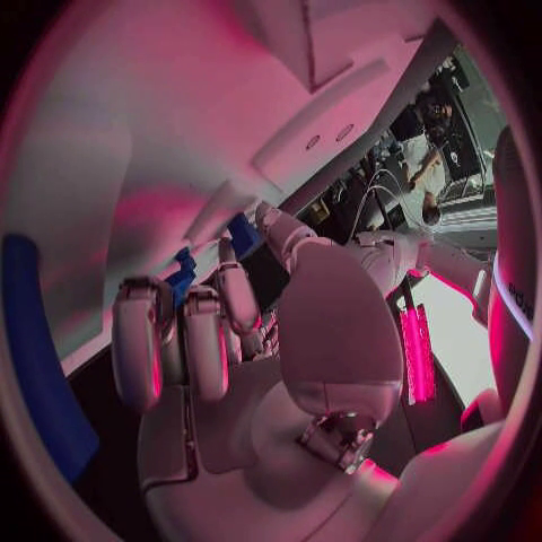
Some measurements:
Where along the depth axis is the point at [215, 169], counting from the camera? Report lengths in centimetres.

7.1

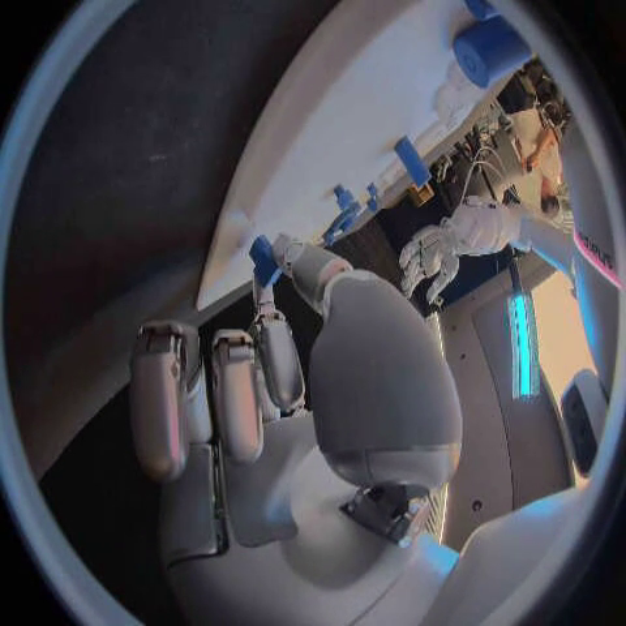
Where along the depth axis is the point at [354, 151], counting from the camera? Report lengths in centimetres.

9.1

